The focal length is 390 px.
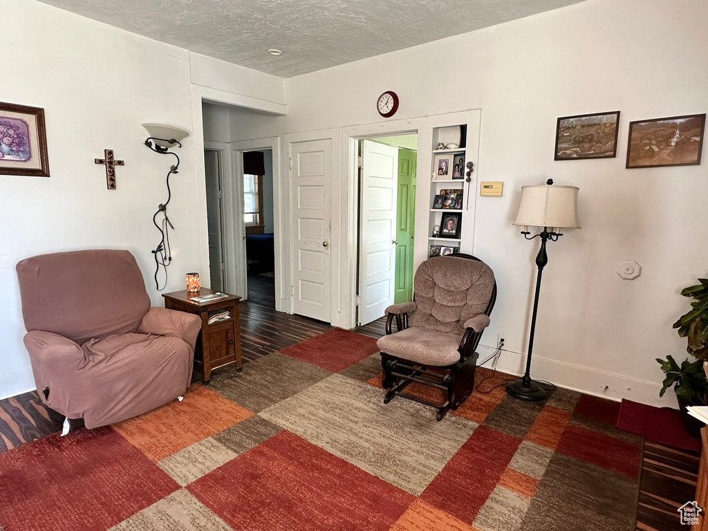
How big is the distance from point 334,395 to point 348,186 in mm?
2205

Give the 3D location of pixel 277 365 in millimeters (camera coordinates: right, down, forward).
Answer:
(-678, 886, 3494)

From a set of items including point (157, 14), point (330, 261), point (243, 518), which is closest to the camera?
point (243, 518)

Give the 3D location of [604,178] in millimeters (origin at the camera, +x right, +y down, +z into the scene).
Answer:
(1785, -618, 2807)

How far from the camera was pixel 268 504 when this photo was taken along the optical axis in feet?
6.24

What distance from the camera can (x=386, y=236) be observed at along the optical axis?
15.8 feet

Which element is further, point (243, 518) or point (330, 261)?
point (330, 261)

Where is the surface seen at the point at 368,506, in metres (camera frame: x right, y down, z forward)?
(0.07, 1.15, 1.89)

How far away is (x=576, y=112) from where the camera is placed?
113 inches

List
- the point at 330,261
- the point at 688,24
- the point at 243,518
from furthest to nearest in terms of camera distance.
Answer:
the point at 330,261
the point at 688,24
the point at 243,518

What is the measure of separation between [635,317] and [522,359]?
2.89 feet

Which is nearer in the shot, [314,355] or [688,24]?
[688,24]

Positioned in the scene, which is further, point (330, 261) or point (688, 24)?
point (330, 261)

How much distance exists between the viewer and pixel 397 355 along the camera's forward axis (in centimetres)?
281

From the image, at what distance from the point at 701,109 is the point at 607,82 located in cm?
58

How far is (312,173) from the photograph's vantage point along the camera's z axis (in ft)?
14.7

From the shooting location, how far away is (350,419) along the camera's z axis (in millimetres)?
2637

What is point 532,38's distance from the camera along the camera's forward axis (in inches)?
117

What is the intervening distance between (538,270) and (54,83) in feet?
12.6

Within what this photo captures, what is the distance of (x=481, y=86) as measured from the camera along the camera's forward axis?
3250 millimetres

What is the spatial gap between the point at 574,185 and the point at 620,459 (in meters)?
1.84

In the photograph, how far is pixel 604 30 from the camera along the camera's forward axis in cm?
271

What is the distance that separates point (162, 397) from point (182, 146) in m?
2.29
